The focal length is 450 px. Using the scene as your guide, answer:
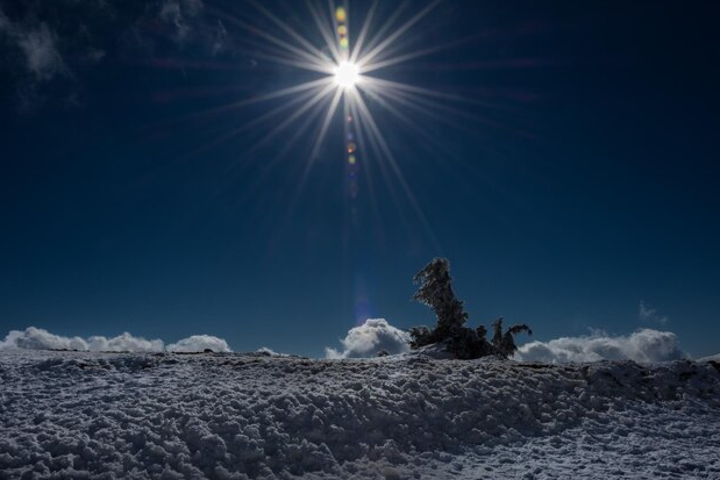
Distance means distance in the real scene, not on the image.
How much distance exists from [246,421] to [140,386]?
482 cm

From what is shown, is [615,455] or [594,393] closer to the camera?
[615,455]

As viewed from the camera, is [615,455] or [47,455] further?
[615,455]

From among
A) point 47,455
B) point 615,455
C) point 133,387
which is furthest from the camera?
point 133,387

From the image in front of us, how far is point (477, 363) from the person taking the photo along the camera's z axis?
789 inches

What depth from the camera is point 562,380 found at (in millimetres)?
17473

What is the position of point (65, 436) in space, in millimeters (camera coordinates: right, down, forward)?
(-7523, 5047, 11368)

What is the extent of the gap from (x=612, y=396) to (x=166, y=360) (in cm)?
1760

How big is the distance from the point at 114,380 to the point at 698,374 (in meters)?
22.7

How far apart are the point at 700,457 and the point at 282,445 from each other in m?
11.5

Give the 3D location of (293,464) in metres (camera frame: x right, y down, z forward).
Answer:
(-1.69, 5.74, 11.35)

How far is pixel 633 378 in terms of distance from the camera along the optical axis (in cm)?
1800

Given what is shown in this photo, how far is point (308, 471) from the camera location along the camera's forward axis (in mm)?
11219

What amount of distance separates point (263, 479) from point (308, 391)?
4.66 m

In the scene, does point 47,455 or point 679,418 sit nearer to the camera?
point 47,455

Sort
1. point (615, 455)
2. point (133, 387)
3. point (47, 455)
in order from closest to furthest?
1. point (47, 455)
2. point (615, 455)
3. point (133, 387)

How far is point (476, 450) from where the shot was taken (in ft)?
42.4

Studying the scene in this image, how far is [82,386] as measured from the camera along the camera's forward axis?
1510 cm

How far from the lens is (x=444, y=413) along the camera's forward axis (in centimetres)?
1461

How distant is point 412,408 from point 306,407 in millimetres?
3472

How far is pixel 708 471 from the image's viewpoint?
11.4m

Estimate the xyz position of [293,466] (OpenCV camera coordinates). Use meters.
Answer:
(-1.67, 5.74, 11.23)

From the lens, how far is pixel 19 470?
1004 cm
